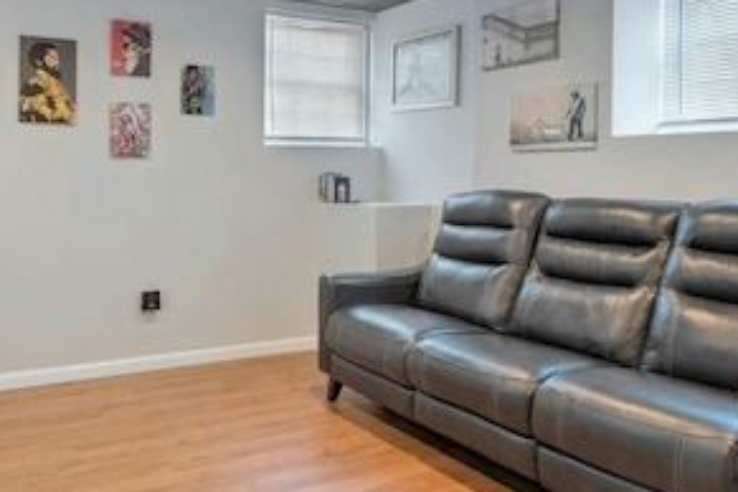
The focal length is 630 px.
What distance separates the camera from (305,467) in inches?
103

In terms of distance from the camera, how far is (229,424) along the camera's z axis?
2.96 meters

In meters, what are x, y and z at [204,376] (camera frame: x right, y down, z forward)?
(-0.98, 0.75, 3.63)

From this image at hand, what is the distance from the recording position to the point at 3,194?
119 inches

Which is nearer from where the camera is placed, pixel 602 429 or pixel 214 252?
pixel 602 429

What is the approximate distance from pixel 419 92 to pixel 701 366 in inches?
94.9

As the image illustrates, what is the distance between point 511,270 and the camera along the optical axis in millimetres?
3221

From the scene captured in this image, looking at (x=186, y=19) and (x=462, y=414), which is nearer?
(x=462, y=414)

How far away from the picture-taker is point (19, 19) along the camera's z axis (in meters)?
2.95

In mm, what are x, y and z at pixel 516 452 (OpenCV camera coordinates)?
(451, 700, 2479)

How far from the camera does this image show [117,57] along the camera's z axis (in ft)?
10.9

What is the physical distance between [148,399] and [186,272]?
0.87 meters

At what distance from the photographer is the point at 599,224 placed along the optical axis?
302 centimetres

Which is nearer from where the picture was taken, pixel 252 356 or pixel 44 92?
pixel 44 92

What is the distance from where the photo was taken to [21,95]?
300 centimetres

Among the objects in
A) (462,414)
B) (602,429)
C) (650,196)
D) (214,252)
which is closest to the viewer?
(602,429)

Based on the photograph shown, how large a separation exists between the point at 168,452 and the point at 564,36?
2.78 meters

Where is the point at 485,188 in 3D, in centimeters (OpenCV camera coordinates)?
(59, -34, 387)

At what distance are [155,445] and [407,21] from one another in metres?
3.18

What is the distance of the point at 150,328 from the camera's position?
365cm

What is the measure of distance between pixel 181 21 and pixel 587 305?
2.61 meters

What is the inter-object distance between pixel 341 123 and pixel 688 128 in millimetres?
2084

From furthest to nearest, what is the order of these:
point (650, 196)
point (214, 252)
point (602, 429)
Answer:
point (214, 252)
point (650, 196)
point (602, 429)
